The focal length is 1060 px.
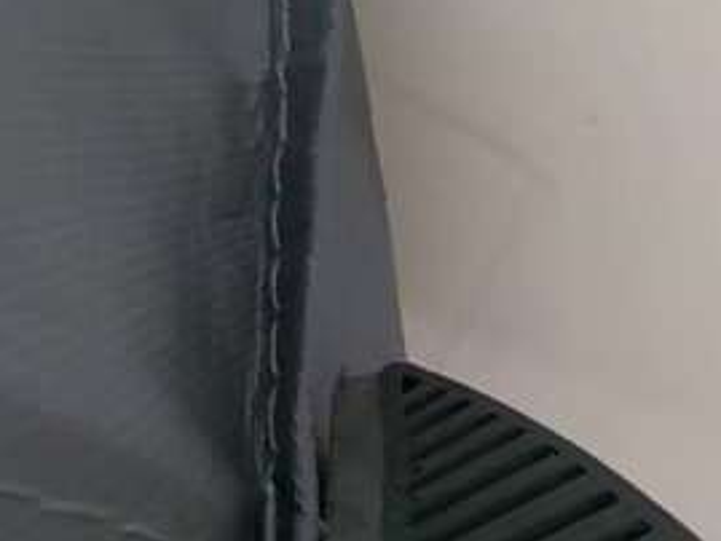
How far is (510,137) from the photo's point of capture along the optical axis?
0.182m

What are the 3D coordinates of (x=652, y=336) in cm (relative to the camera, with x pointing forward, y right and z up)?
(16.0, 4.5, -1.0)

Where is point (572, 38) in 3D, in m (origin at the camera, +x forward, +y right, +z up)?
(0.178, 0.036, 0.039)

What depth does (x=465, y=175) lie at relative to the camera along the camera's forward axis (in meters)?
0.186

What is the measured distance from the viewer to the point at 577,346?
167mm

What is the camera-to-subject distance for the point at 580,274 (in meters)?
0.169

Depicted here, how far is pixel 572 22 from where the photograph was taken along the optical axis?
0.585ft

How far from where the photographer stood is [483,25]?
0.189 meters

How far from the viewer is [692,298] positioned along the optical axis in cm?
15.7

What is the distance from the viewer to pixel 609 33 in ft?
0.570

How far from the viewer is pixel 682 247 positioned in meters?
0.160

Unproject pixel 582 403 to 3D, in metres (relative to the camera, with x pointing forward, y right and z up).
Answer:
(0.165, 0.035, -0.021)
